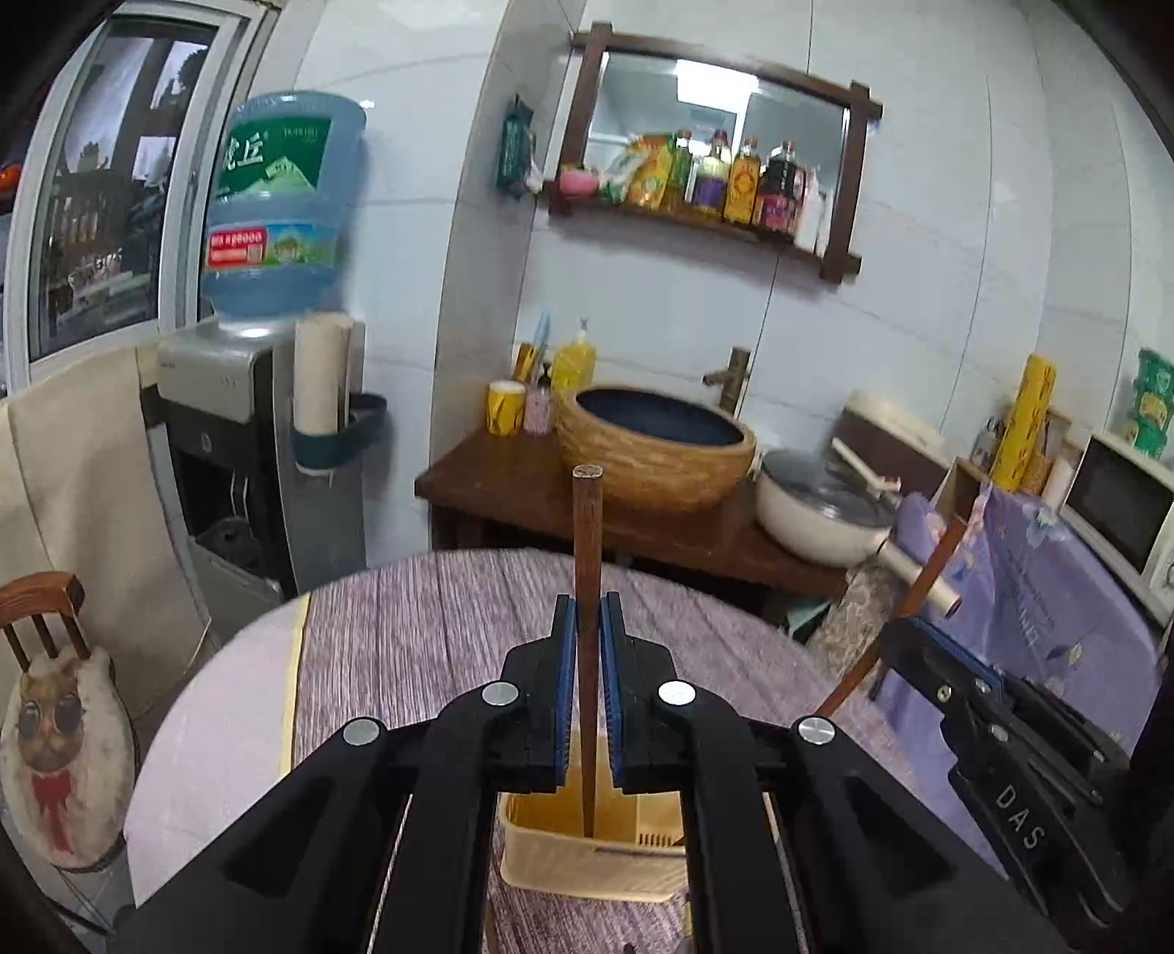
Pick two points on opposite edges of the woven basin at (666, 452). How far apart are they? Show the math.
Real span ≈ 34.6 cm
Edge pixels: (556, 426), (744, 474)
Span in pixels = √((744 − 556)² + (474 − 426)²) = 194 px
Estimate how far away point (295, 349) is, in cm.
51.4
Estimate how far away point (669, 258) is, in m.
0.94
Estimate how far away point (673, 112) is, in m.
0.78
